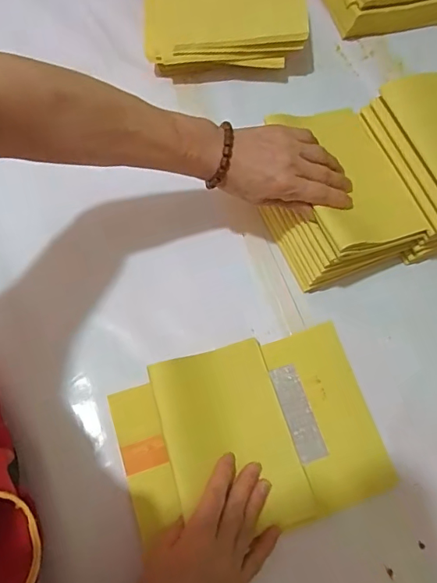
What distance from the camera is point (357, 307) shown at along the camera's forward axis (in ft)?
1.686

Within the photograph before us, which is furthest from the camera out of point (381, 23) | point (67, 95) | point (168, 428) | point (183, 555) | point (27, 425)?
point (381, 23)

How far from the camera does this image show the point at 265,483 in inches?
16.85

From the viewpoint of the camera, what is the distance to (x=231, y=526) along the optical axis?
0.388 meters

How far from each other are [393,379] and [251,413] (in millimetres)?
155

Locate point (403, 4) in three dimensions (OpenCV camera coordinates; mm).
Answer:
(247, -384, 613)

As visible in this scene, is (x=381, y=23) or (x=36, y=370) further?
(x=381, y=23)

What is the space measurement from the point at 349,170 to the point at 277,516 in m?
0.330

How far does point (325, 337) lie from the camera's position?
480 mm

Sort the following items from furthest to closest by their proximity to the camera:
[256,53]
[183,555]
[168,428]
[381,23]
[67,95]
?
[381,23] > [256,53] > [168,428] > [183,555] > [67,95]

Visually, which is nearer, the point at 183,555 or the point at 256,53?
the point at 183,555

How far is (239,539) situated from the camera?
39.2 cm

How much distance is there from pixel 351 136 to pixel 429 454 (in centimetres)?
32.4

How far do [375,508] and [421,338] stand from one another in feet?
0.557

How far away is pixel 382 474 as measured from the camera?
1.438 ft

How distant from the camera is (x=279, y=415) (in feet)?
1.493

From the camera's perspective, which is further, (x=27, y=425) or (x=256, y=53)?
(x=256, y=53)

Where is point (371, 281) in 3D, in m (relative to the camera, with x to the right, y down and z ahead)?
(0.166, -0.012, 0.521)

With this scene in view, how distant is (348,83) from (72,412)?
0.541 meters

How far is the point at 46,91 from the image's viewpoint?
0.303 meters

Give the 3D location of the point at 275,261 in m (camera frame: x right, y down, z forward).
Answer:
(0.063, -0.034, 0.524)

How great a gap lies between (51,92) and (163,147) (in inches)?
3.89

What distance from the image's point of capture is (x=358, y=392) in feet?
1.532
